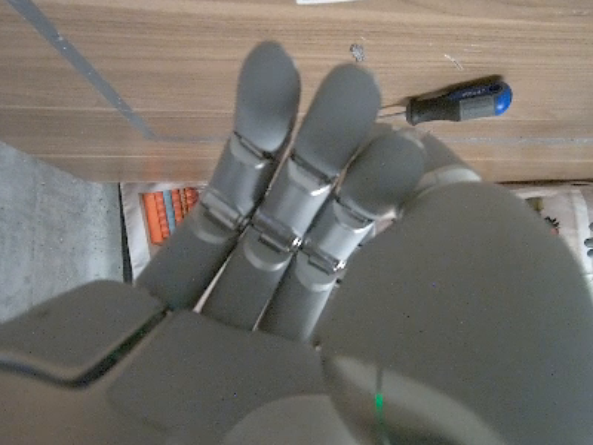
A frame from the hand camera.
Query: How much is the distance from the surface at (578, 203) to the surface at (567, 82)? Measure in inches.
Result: 20.1 inches
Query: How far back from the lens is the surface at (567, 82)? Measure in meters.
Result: 0.370 meters
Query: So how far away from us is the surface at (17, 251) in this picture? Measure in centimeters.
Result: 53.0 centimeters
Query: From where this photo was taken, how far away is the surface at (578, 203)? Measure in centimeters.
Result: 73.1 centimeters
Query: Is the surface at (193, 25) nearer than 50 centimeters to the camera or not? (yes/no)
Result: yes
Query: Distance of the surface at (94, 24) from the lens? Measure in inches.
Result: 11.3 inches
